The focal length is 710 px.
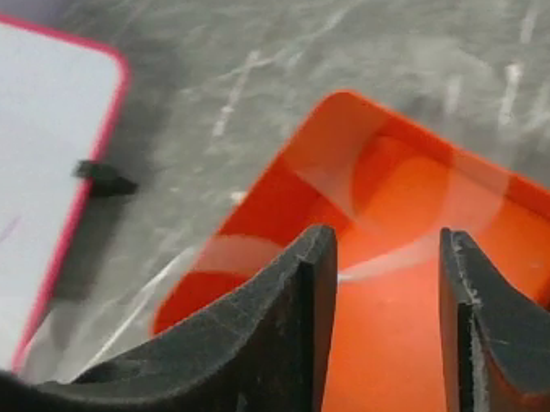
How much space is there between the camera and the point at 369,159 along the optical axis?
45.2cm

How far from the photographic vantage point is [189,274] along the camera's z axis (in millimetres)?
421

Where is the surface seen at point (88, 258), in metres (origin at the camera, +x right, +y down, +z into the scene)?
(-0.135, 0.038, 0.564)

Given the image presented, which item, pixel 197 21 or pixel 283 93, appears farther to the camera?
pixel 197 21

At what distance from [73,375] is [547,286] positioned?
344 millimetres

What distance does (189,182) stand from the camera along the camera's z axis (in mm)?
541

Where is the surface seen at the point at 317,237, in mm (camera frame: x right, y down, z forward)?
(8, 6, 135)

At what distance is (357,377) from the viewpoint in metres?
0.394

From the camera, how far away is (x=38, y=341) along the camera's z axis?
1.791 ft

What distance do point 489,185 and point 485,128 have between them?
4.5 cm

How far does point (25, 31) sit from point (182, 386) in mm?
551

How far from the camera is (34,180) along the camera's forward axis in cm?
54.3

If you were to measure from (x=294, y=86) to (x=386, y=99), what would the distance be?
8.3 centimetres

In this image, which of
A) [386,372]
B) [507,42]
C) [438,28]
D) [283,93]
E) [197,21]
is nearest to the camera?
[386,372]

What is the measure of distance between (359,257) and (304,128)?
0.084 meters

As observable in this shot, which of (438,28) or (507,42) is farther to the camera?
(438,28)

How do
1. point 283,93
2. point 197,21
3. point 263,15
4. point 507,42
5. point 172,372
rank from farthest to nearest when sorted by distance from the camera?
point 197,21
point 263,15
point 283,93
point 507,42
point 172,372

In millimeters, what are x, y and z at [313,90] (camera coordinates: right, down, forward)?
(29, -84, 511)

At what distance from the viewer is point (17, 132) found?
551mm

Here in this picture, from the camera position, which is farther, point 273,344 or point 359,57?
point 359,57

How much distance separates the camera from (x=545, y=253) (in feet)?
1.175

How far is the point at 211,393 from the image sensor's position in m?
0.067

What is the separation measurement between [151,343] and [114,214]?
0.488 metres
